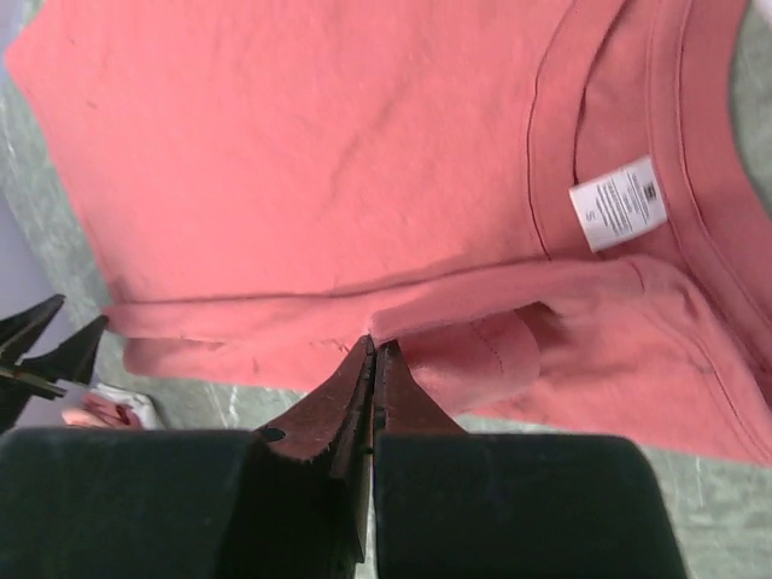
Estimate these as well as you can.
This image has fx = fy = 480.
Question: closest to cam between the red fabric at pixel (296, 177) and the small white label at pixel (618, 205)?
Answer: small white label

